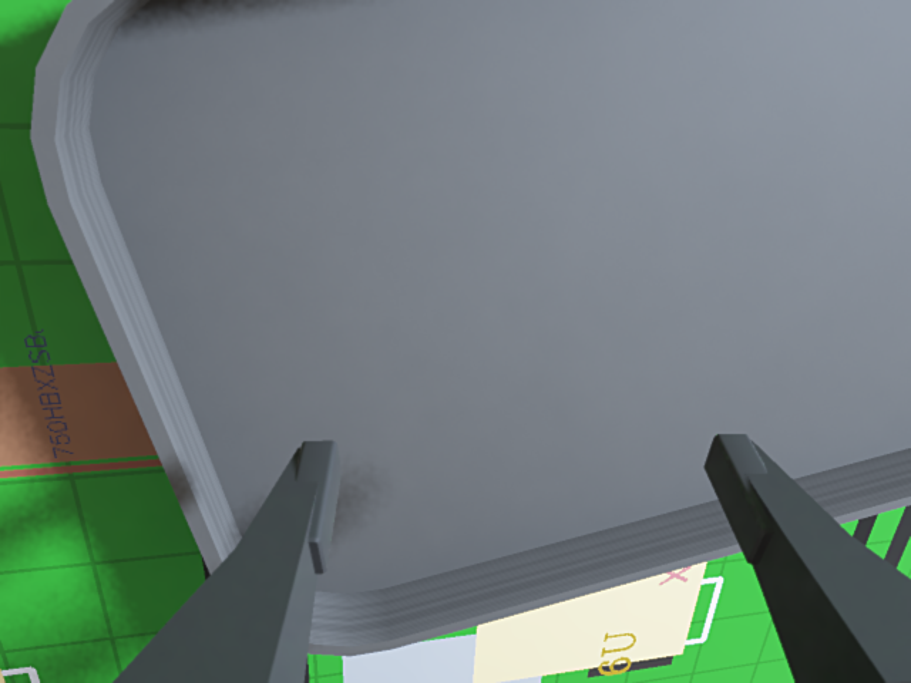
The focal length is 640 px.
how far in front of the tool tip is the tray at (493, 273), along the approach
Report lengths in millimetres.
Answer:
49 mm
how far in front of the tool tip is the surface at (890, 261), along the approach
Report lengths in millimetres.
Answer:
68 mm
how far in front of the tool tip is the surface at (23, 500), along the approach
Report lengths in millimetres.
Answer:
21 mm
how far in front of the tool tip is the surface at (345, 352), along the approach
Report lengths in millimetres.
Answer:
39 mm
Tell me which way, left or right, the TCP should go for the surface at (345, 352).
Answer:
left
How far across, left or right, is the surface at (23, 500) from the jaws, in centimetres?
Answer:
left: 12.4 cm
